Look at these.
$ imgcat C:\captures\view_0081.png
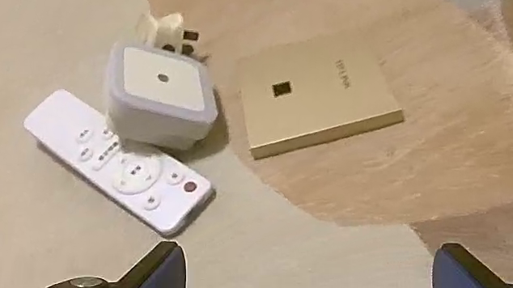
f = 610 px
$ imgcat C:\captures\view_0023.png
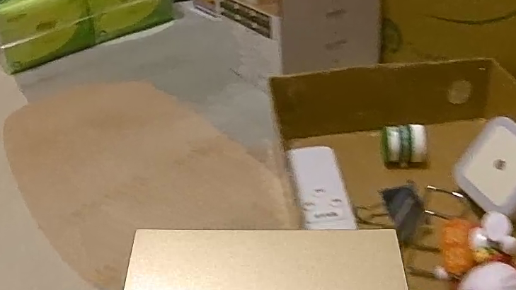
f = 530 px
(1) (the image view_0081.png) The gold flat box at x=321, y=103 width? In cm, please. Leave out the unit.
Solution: 8.7
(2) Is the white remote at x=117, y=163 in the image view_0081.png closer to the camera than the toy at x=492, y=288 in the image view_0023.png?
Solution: no
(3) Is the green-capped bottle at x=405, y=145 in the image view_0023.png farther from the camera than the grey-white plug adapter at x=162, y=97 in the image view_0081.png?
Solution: yes
